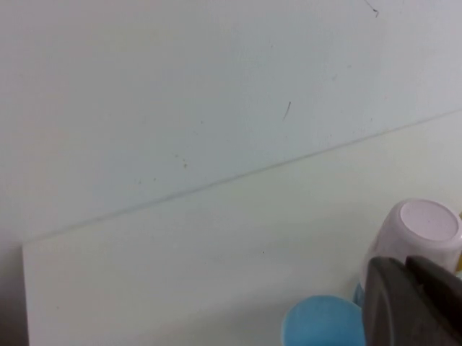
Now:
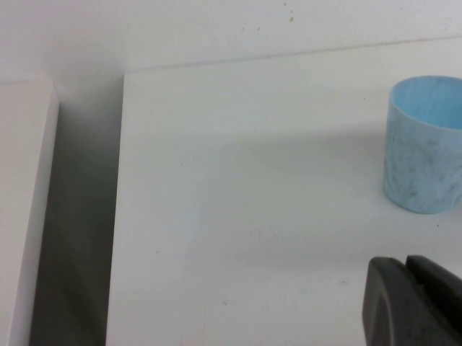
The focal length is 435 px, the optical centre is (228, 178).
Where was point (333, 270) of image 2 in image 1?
out of view
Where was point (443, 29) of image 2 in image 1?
[326, 144]
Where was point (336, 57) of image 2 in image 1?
[233, 191]
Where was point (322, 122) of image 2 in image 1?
[227, 293]
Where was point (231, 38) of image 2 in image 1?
[129, 192]
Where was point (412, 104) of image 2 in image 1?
[301, 318]
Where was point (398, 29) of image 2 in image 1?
[286, 154]
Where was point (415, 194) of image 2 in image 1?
out of view
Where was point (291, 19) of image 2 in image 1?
[185, 165]
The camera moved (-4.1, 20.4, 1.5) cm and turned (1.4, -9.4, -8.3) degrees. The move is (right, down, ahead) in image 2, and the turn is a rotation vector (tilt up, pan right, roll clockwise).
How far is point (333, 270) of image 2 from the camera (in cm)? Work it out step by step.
In image 1: out of view, so can't triangulate
Depth ≈ 31.3 cm
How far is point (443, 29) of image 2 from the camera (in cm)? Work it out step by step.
In image 1: (326, 144)
Lens distortion: small
Corrected for the turn = (326, 144) rotated by (-1.4, 9.4, 8.3) degrees = (408, 174)
Shift in y = 174 − 29 = 145 px
Pixels from centre = 174 − 178 = -4 px
Depth = (focal length × move down − pixels from centre × move ahead) ÷ shift = (435 × 20.4 − (-4) × 1.5) ÷ 145 = (8874 − (-6)) ÷ 145 = 8880 ÷ 145 = 61.2 cm
